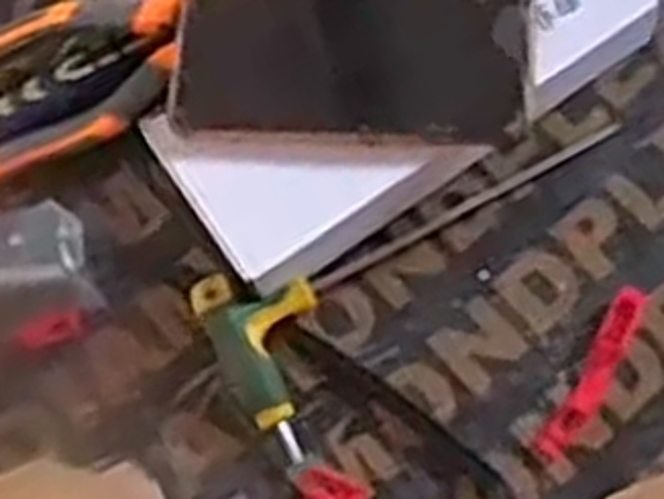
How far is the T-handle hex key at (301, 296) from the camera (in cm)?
65.2
